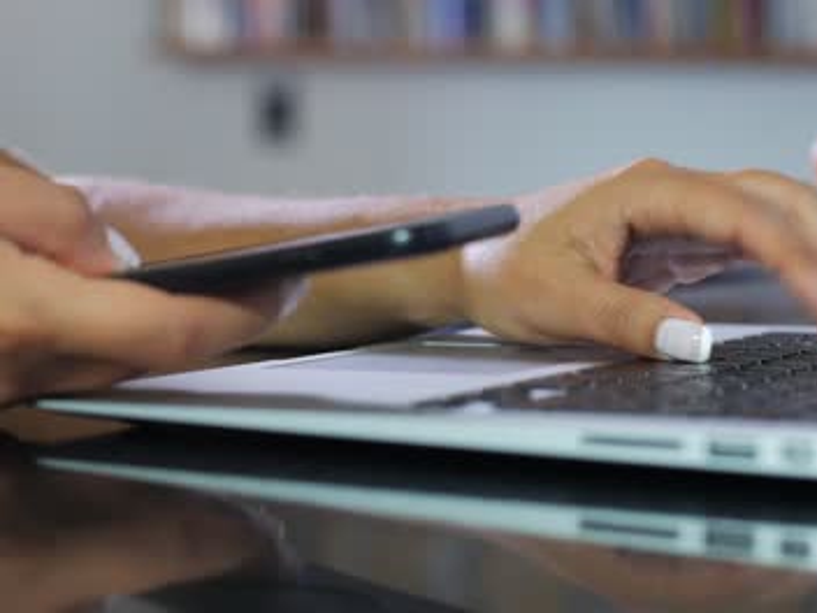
What is the distance between the laptop keyboard located at <739, 384> and the black smartphone located at <326, 251>, measured point to point? -> 150 millimetres
For the spot at <307, 330> and the laptop keyboard located at <739, 384>, how much farther from the camera is the first? -> 251 millimetres
Give me the range from the camera to the black smartphone located at <326, 251>. -> 802 millimetres
How far are the spot at <797, 265> and the spot at <307, 330> from each other? -> 268 millimetres
How long would a straight line from the spot at <244, 300> to the spot at <203, 226> be? -> 325 millimetres
Tell me which of the spot at <203, 226> and the spot at <244, 300> is more distant from the lens. -> the spot at <203, 226>
What depth does the camera see the spot at <797, 265> at? -> 926 millimetres
